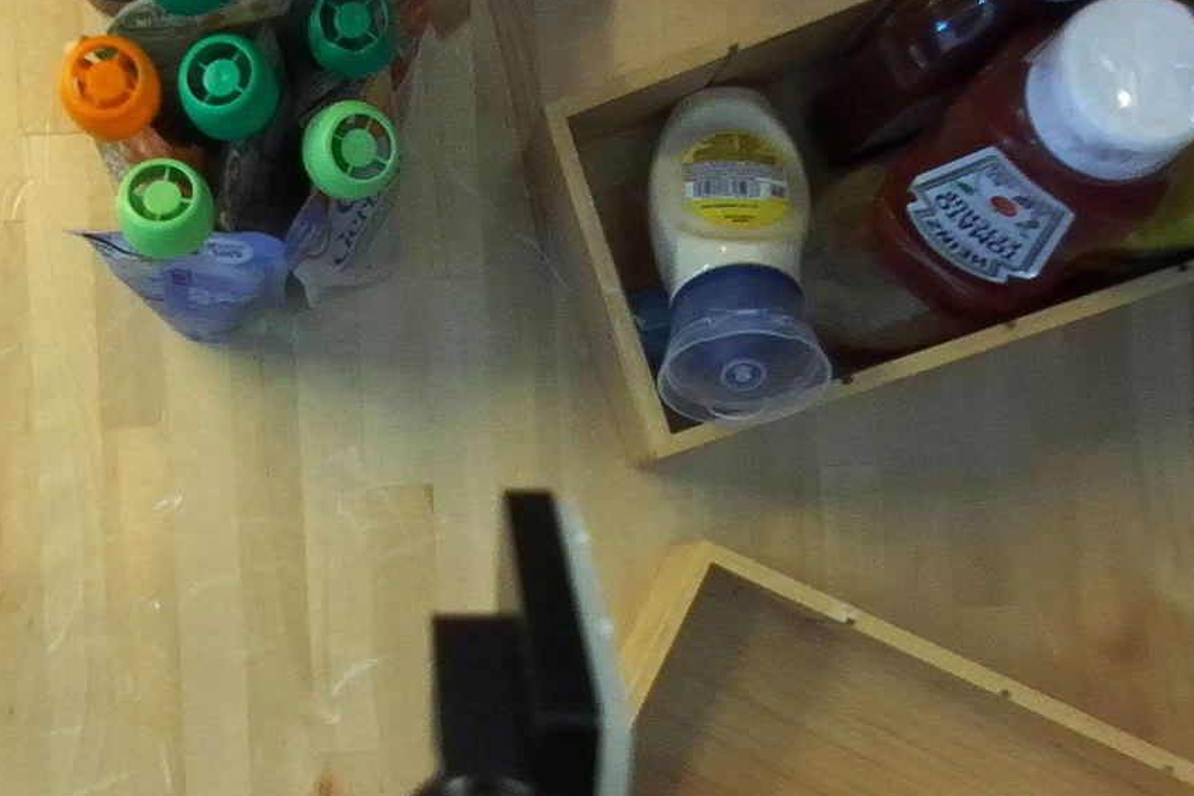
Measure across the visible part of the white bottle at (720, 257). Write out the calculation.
Actual span ≈ 5.3 cm
Opposite edges: (657, 265), (801, 247)
Span in pixels = √((801 − 657)² + (265 − 247)²) = 145 px
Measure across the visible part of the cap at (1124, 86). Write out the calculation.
Actual span ≈ 5.1 cm
Opposite edges: (1069, 21), (1179, 151)
Span in pixels = √((1179 − 1069)² + (151 − 21)²) = 170 px
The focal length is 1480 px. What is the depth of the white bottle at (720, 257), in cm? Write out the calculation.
Depth = focal length × actual span ÷ span in pixels = 1480 × 5.3 ÷ 145 = 54.1 cm
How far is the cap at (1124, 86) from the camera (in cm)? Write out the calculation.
Depth = focal length × actual span ÷ span in pixels = 1480 × 5.1 ÷ 170 = 44.4 cm
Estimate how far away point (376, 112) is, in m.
0.49
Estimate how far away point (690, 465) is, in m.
0.64
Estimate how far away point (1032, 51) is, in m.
0.47
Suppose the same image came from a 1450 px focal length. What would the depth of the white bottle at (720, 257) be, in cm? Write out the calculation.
Depth = focal length × actual span ÷ span in pixels = 1450 × 5.3 ÷ 145 = 53.0 cm
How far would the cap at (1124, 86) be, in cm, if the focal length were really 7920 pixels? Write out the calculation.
Depth = focal length × actual span ÷ span in pixels = 7920 × 5.1 ÷ 170 = 237.6 cm
